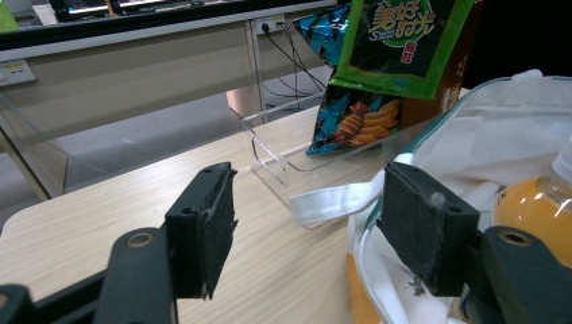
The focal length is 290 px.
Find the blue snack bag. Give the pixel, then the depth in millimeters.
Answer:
(354, 122), 389 millimeters

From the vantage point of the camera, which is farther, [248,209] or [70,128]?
[70,128]

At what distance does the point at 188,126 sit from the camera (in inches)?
79.41

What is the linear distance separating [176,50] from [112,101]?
378mm

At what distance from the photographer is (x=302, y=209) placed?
0.767 ft

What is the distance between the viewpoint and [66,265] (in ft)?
1.01

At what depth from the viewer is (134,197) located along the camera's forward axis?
0.39 metres

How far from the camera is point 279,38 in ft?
5.22

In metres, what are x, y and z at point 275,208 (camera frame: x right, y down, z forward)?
(-0.012, 0.055, 0.356)

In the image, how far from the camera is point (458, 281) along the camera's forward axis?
73 mm

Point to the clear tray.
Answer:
(277, 153)

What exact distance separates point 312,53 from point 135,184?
5.080 ft

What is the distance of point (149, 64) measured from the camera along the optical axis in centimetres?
136.1

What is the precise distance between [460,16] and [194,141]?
1715 millimetres

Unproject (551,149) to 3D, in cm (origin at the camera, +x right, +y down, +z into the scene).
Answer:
(25.6, -1.3, 28.2)

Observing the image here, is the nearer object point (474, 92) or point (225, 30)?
point (474, 92)

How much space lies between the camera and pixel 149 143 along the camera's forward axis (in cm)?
184.4

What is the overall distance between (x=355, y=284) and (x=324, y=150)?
21.3cm

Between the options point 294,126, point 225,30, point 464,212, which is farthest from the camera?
point 225,30
